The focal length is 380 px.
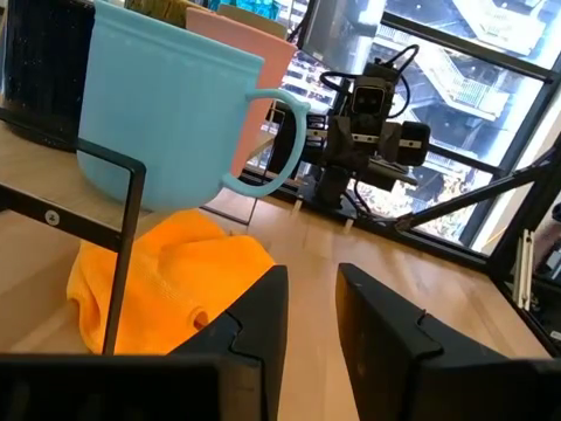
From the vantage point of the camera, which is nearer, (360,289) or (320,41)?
(360,289)

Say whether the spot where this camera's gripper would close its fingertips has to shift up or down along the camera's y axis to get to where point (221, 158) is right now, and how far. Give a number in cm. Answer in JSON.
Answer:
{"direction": "up", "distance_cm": 4.8}

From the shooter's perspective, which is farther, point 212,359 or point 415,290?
point 415,290

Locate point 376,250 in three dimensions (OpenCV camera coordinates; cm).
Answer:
(17.1, 7.2, 67.4)

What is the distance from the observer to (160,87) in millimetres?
173

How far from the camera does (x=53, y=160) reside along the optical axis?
217 millimetres

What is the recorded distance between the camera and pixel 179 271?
15.77 inches

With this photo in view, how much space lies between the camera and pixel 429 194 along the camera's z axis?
320.5 cm

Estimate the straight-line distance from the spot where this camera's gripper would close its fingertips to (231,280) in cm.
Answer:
31.5

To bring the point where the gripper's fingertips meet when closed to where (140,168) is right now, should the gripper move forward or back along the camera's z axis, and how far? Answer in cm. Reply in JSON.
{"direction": "forward", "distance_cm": 6.7}

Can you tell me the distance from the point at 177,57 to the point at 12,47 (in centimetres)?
12.0

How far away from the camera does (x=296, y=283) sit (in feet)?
1.568

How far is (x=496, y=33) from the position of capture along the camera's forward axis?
2.707 metres

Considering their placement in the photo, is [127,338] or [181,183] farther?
[127,338]

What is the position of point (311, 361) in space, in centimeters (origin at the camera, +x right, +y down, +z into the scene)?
(2.9, 14.3, 35.6)

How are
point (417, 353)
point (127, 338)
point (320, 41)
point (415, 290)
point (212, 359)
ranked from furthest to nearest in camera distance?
point (320, 41)
point (415, 290)
point (127, 338)
point (417, 353)
point (212, 359)

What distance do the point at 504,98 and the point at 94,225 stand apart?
3309mm

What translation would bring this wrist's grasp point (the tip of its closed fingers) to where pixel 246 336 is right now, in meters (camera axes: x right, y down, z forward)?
(-0.015, 0.001, -0.047)

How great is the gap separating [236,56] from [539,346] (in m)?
0.599

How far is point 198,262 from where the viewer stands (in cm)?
42.3

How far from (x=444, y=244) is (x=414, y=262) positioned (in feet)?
0.475

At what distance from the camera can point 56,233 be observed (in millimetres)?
400

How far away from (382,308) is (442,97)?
127.01 inches

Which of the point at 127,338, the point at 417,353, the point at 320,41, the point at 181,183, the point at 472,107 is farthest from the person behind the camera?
the point at 472,107

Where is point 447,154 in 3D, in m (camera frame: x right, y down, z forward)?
(1.342, -0.447, 3.060)

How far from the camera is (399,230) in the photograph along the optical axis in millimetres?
758

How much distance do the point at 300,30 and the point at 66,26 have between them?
838 mm
